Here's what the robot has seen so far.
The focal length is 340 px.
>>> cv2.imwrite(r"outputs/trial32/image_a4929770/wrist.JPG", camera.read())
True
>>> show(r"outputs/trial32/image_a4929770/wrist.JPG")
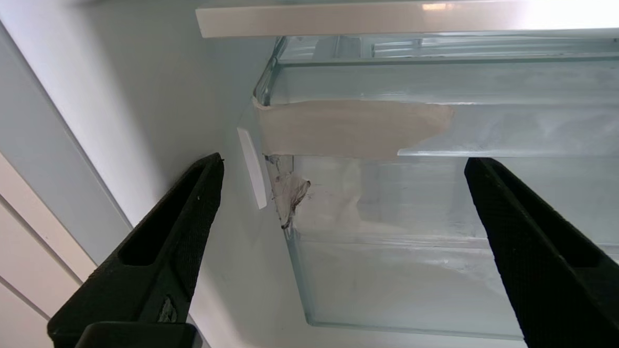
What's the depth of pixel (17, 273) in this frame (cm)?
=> 21.3 cm
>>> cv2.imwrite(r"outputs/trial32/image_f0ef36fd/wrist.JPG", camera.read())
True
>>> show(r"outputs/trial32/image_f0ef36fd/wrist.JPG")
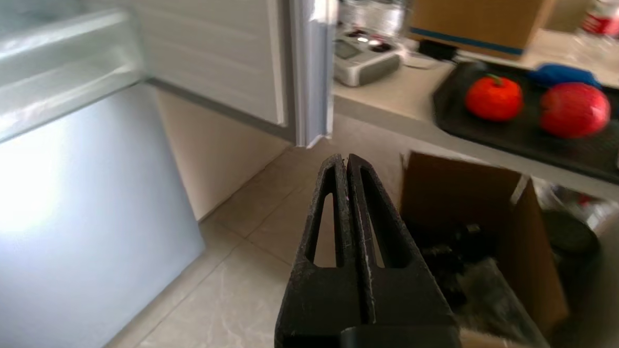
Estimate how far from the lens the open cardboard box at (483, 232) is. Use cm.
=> 130.7 cm
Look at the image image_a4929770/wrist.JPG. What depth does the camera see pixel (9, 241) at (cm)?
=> 19.2 cm
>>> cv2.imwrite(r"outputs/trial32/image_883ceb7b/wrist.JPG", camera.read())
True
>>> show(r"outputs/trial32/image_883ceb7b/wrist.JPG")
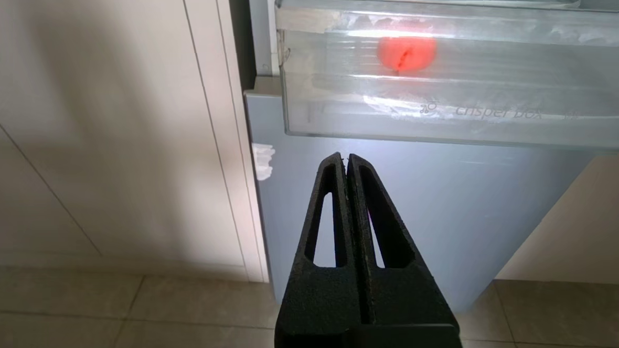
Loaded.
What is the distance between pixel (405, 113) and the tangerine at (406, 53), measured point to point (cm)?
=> 6.3 cm
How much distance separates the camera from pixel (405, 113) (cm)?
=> 35.2 cm
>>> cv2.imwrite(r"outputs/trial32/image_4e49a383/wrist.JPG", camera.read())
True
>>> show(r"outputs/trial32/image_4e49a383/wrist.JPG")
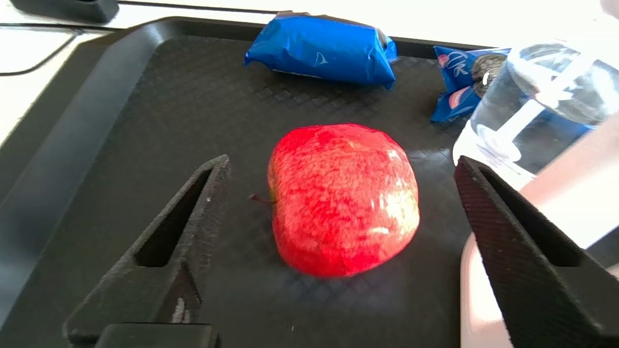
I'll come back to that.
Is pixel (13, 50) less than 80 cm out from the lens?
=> Yes
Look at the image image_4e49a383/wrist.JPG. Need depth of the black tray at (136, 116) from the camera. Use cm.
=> 27.9 cm
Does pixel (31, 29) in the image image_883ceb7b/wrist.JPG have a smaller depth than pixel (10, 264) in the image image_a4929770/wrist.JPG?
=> No
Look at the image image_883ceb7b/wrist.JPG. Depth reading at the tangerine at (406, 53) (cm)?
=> 31.6 cm
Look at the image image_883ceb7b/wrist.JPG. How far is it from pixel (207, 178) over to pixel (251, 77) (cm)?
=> 28.6 cm
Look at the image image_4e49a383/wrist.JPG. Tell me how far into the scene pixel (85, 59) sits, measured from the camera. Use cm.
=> 27.2 cm
